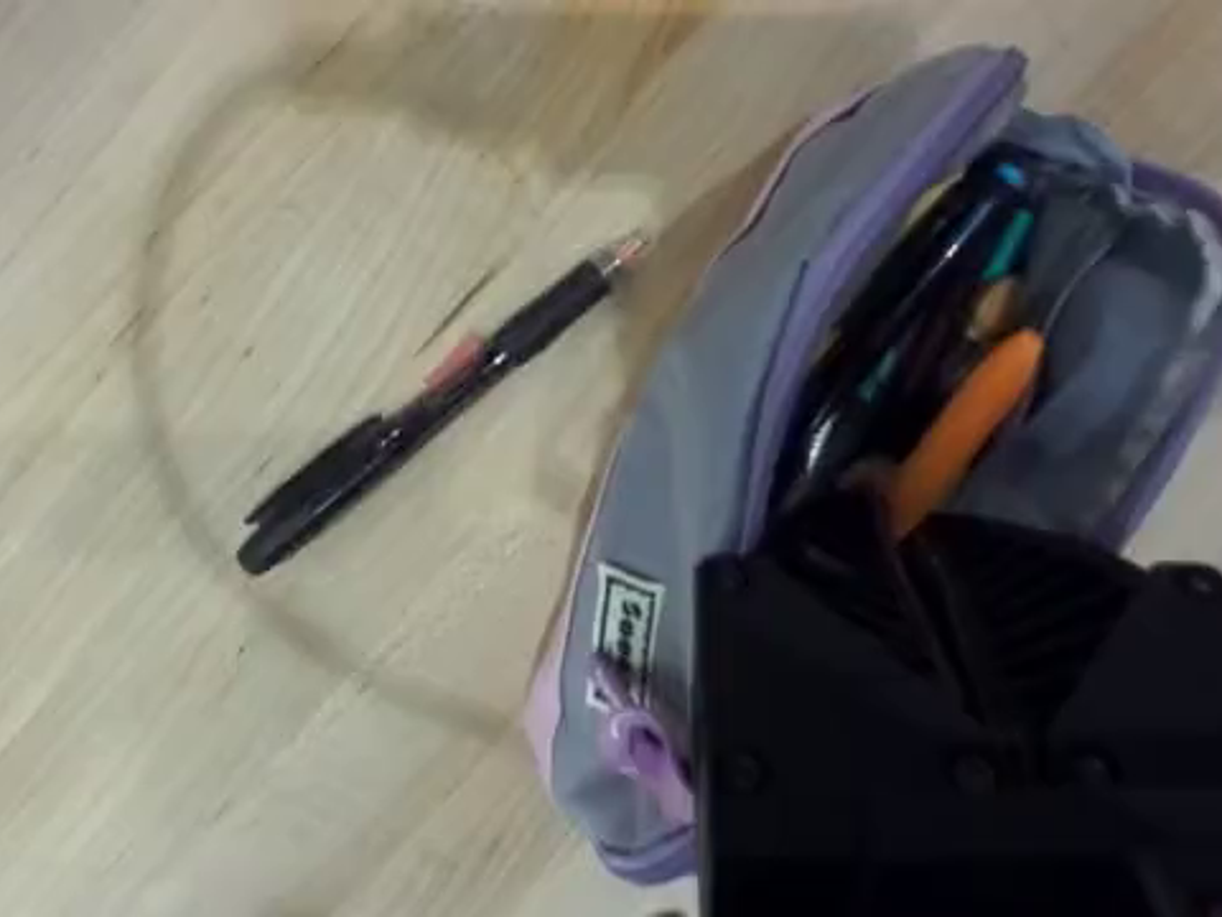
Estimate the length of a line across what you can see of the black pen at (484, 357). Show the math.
Physical span ≈ 14.2 cm
Opposite edges: (237, 559), (637, 233)
Span in pixels = √((637 − 237)² + (559 − 233)²) = 516 px
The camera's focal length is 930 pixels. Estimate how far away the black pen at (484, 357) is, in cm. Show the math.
Distance = focal length × physical span ÷ span in pixels = 930 × 14.2 ÷ 516 = 25.6 cm
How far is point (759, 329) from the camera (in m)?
0.18
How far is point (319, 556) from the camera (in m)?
0.27
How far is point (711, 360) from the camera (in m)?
0.19
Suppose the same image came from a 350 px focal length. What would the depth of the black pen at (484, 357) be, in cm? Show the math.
Distance = focal length × physical span ÷ span in pixels = 350 × 14.2 ÷ 516 = 9.6 cm
